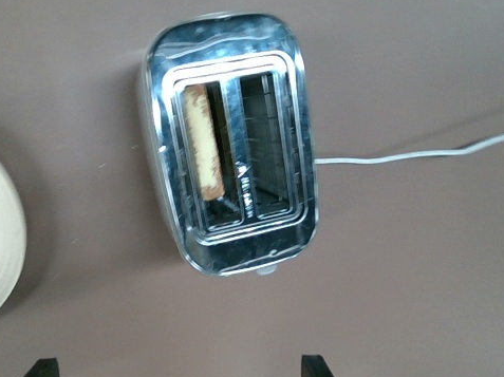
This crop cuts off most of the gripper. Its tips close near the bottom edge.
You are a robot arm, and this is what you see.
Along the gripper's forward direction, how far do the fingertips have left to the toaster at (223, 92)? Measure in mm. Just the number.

232

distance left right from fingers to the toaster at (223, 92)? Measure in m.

0.027 to the right

